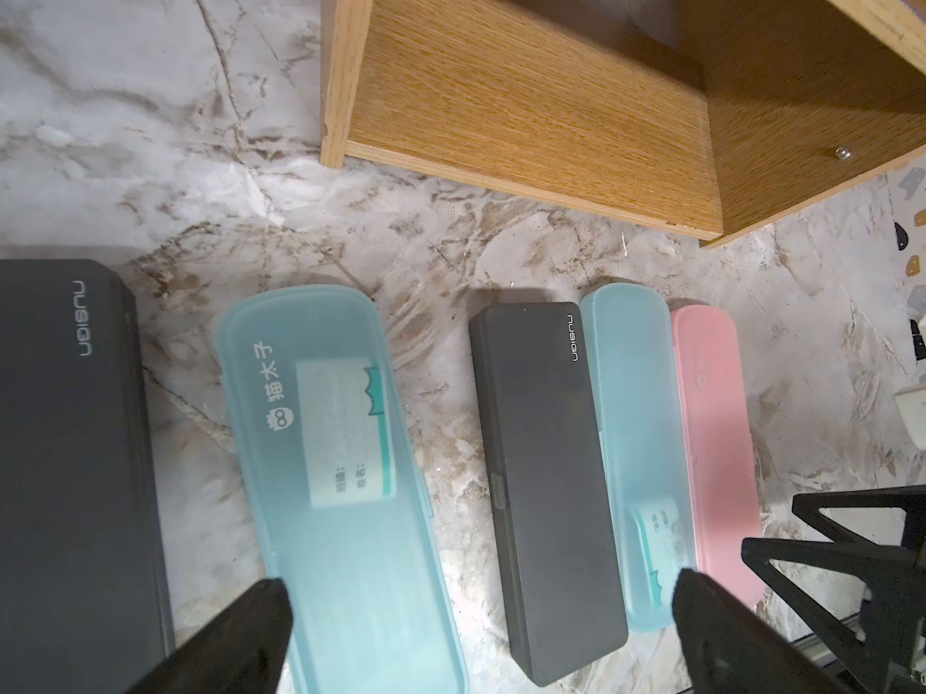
Hey, is the teal case at x=332, y=475 within 6 centimetres of your fingertips right now?
A) No B) Yes

A)

Does the outer pink case at x=712, y=396 appear on the left or right relative to the tool tip?
A) right B) left

A)

What is the depth value of the outer pink case at x=712, y=396?
A) 31.2 centimetres B) 19.5 centimetres

A)

